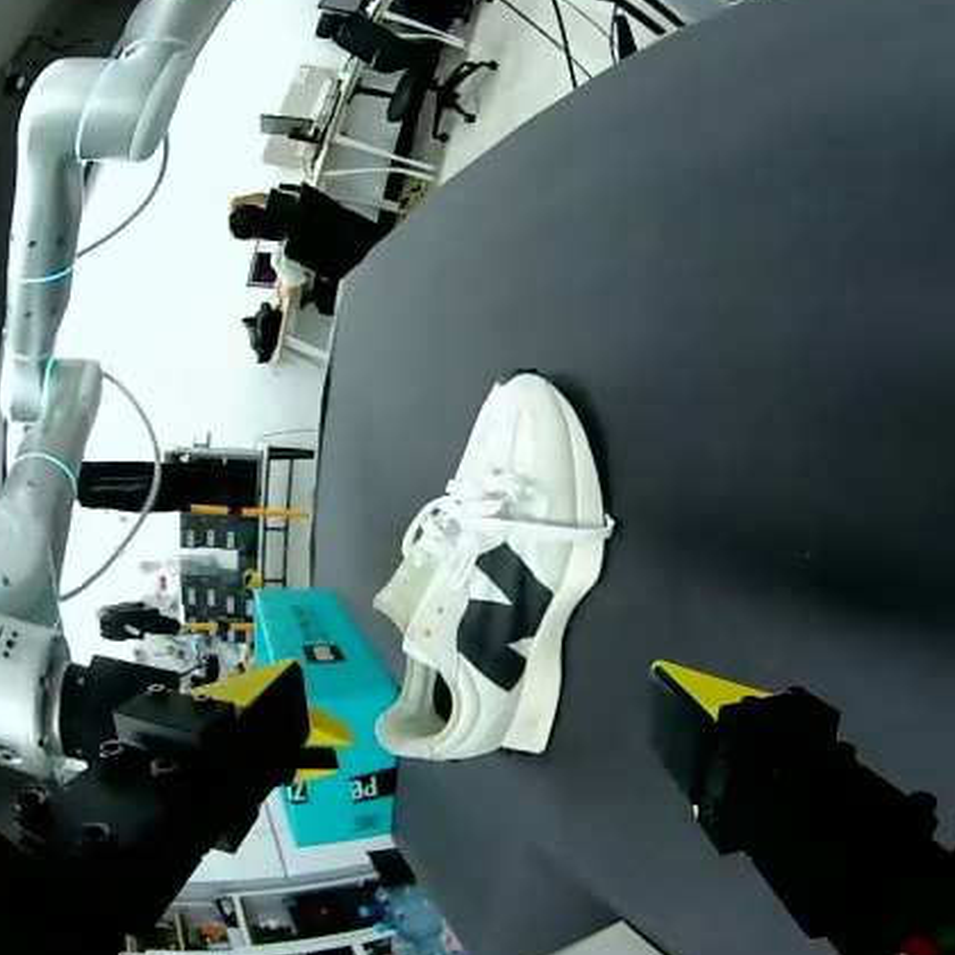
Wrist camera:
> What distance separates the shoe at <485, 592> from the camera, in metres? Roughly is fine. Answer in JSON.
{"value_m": 0.29}
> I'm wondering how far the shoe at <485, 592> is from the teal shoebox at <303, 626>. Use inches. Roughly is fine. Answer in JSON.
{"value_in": 21}
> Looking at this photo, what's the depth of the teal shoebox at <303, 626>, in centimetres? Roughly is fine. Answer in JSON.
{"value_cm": 72}
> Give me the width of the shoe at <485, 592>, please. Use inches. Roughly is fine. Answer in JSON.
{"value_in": 5}
